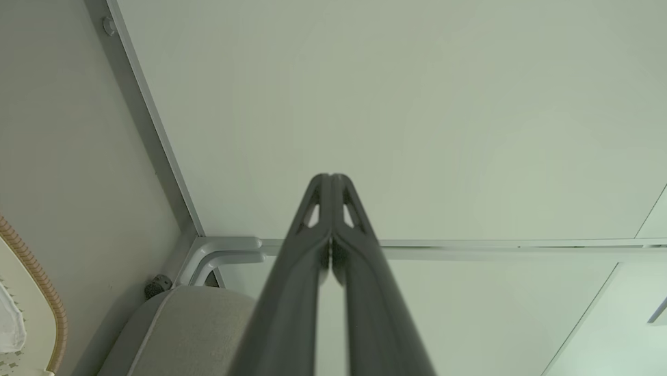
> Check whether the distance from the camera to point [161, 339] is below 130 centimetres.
yes
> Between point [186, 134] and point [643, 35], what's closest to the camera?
point [643, 35]
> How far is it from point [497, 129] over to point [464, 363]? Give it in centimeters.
100.0 centimetres
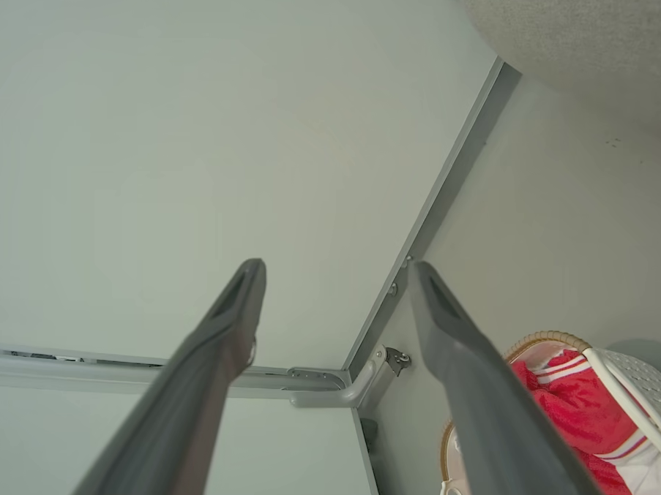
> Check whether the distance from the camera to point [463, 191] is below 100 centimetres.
yes
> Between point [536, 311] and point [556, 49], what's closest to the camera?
point [556, 49]
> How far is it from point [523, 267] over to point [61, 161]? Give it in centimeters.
81.0 centimetres
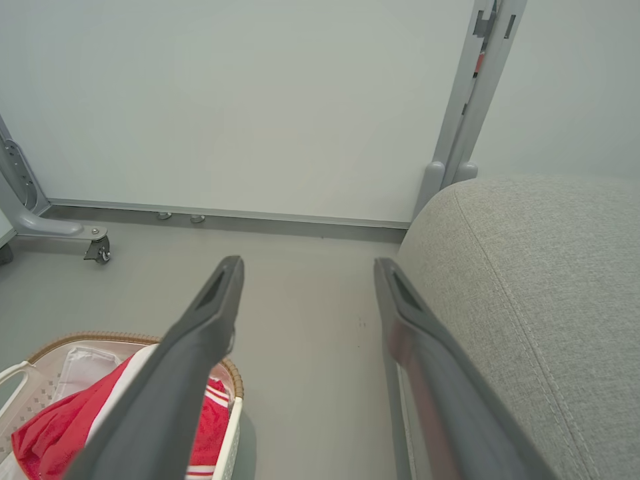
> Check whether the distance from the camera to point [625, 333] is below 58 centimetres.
yes
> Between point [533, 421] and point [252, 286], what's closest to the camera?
point [533, 421]
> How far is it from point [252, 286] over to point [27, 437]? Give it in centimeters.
42.8 centimetres
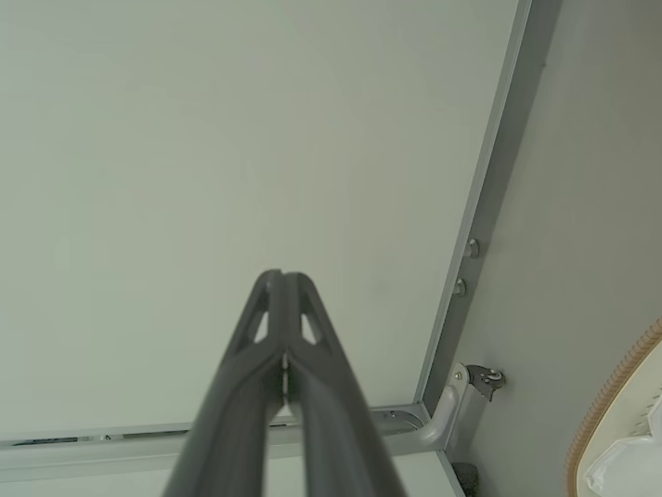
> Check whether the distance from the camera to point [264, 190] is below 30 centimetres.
no
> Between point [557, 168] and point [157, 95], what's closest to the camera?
point [157, 95]
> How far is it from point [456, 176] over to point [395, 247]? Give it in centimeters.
15.5 centimetres
